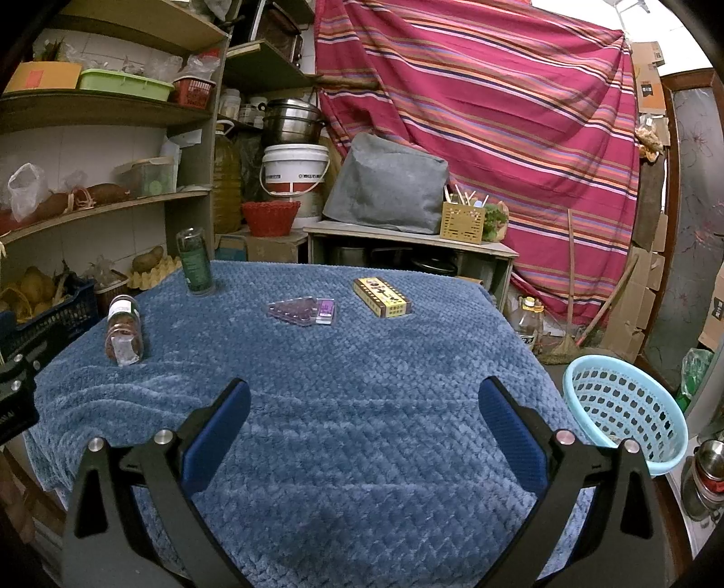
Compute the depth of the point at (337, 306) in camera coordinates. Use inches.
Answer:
Roughly 18.3 in
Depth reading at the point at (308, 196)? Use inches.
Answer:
Roughly 43.4 in
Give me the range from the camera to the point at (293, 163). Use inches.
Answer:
Roughly 40.1 in
